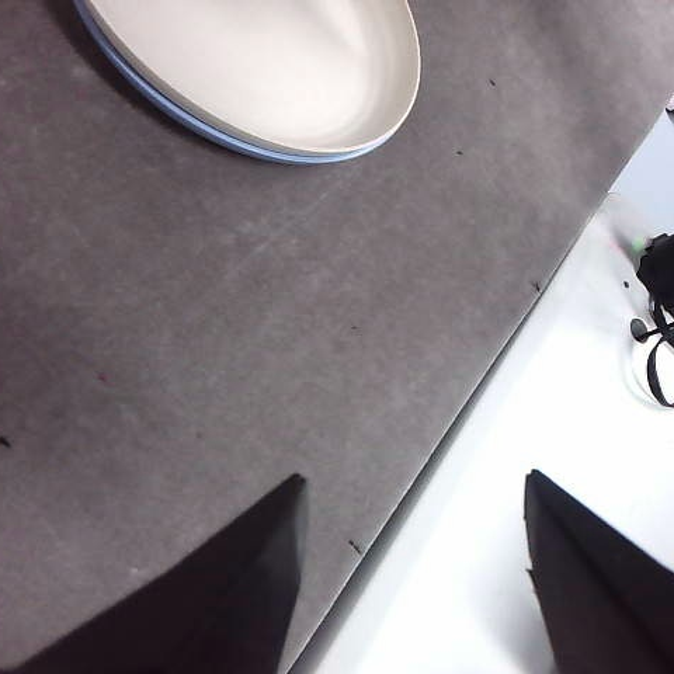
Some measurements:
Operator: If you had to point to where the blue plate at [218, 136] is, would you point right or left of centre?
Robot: left
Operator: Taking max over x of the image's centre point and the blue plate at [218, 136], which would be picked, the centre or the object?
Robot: the centre
